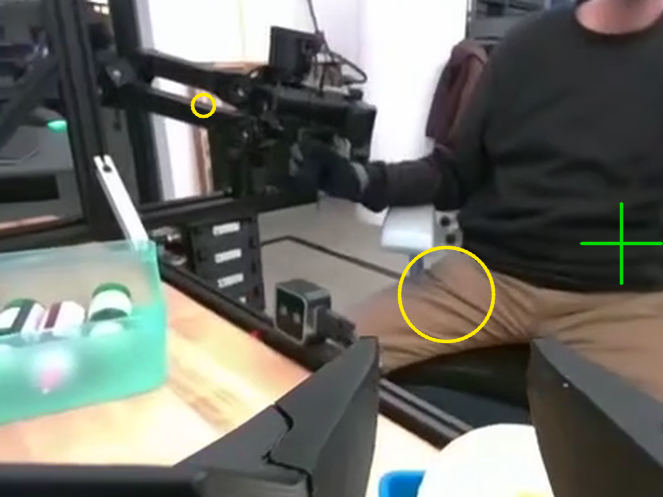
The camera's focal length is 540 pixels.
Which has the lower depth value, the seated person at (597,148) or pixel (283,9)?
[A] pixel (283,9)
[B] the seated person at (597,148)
B
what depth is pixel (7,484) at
4 cm
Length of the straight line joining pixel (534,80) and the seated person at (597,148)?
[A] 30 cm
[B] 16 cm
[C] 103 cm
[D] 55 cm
B
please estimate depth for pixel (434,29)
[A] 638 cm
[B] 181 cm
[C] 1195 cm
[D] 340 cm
D
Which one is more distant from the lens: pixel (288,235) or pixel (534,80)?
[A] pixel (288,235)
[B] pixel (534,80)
A
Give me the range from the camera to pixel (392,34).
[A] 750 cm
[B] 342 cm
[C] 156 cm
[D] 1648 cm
B
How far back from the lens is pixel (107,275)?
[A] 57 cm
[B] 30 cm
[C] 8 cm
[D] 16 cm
A
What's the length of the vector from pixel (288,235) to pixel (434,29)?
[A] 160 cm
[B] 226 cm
A
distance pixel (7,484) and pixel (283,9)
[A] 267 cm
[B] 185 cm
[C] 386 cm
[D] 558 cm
C
